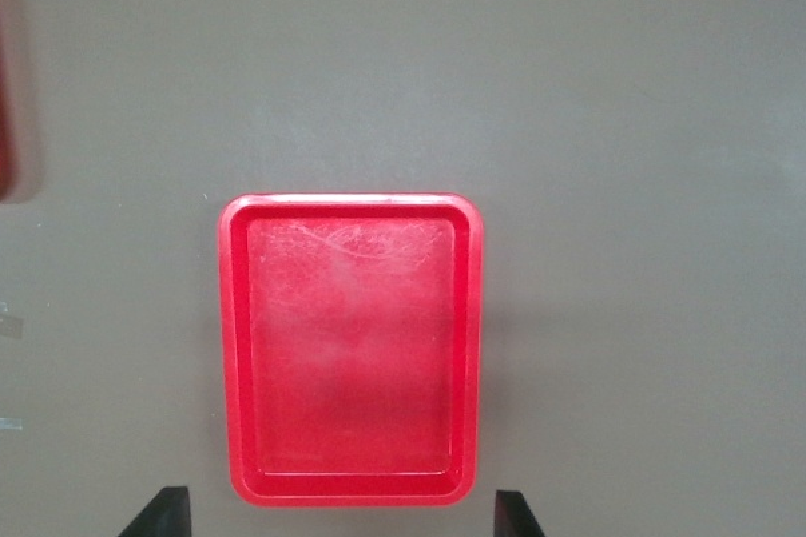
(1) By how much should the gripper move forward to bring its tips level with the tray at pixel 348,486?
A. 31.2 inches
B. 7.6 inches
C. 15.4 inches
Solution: C. 15.4 inches
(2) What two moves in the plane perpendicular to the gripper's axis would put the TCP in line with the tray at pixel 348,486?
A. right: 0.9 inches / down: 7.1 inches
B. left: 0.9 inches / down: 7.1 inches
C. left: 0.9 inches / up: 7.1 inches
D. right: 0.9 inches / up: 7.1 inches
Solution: B. left: 0.9 inches / down: 7.1 inches
